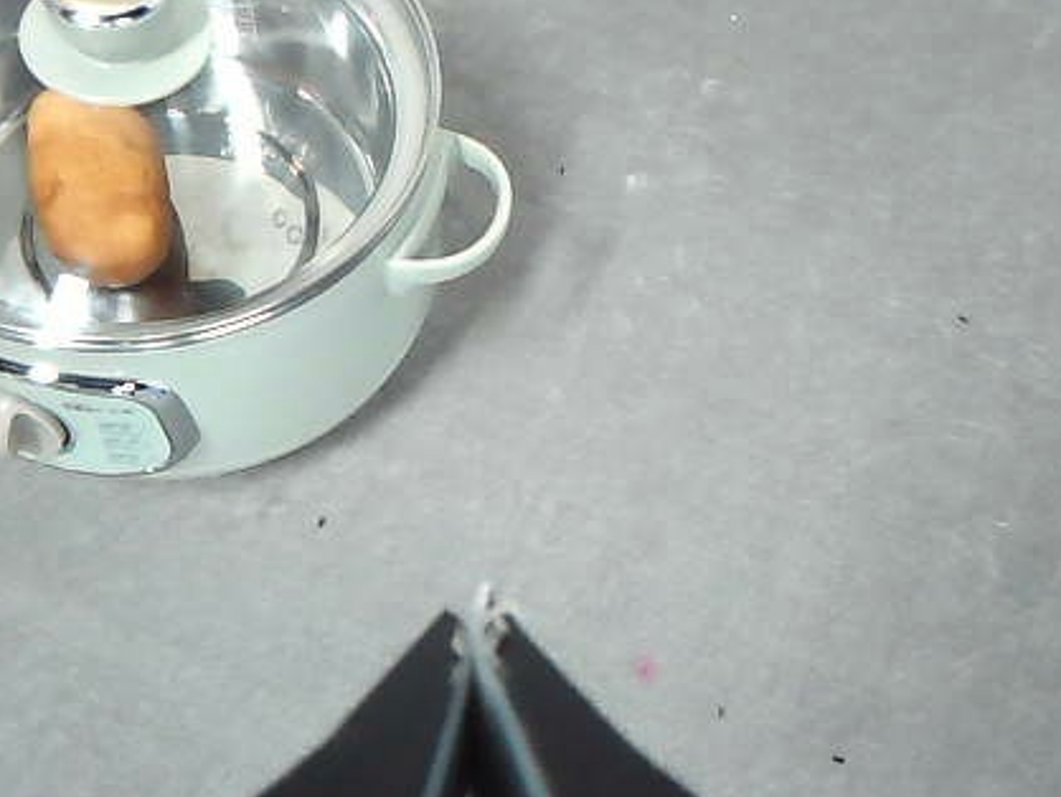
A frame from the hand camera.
Question: What's the grasp width for the potato in cm?
Answer: Approximately 5.3 cm.

Question: Distance of the knob seen at (16, 430) from the lens in cm?
Answer: Approximately 43.3 cm.

Question: How much is the distance from the knob seen at (16, 430) to the potato seen at (100, 189) in cm?
Answer: Approximately 10.1 cm.

